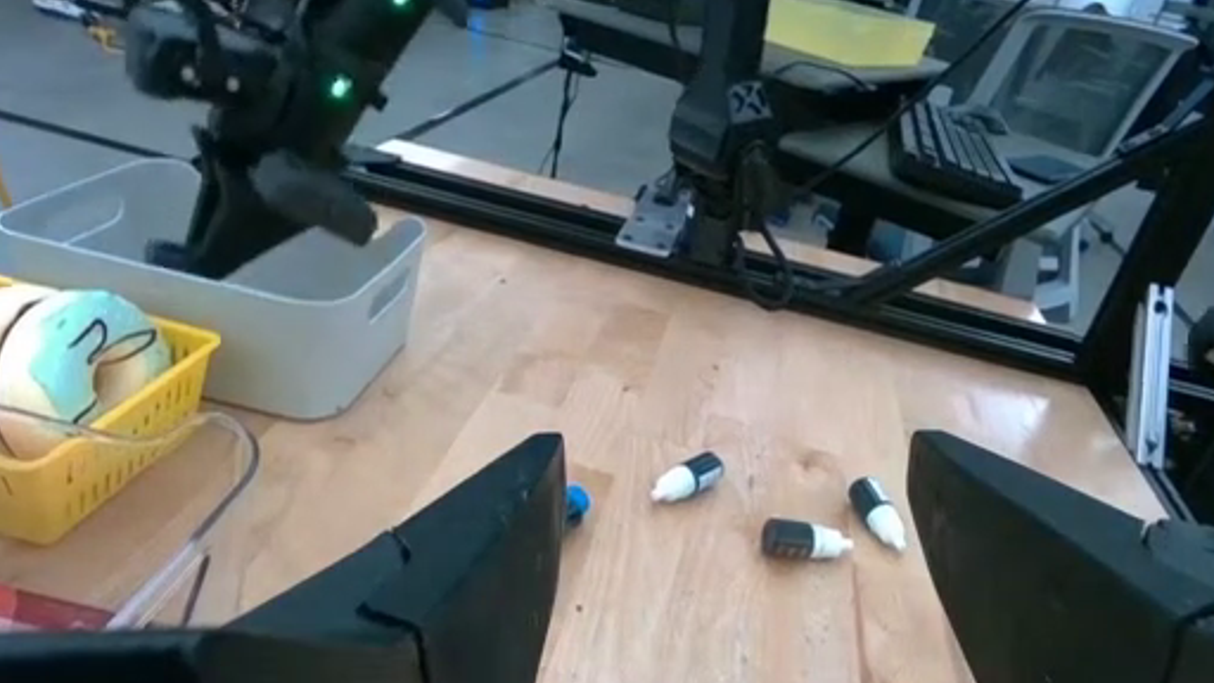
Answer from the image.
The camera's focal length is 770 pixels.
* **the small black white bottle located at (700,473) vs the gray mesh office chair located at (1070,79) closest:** the small black white bottle
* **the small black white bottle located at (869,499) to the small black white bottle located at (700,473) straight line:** 10.2cm
